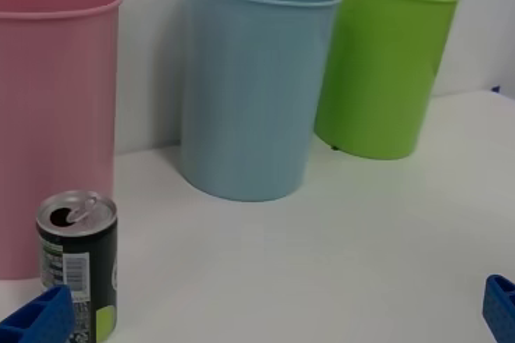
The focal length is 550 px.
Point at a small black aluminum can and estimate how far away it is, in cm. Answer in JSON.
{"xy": [80, 268], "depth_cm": 36.0}
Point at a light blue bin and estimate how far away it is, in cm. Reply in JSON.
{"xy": [250, 85], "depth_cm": 54.5}
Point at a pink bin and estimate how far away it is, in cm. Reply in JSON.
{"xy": [23, 119], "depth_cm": 38.9}
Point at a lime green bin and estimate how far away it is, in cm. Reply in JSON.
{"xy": [383, 63], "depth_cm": 69.4}
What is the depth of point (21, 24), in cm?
35.6
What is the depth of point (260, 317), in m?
0.443
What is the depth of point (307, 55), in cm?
54.8
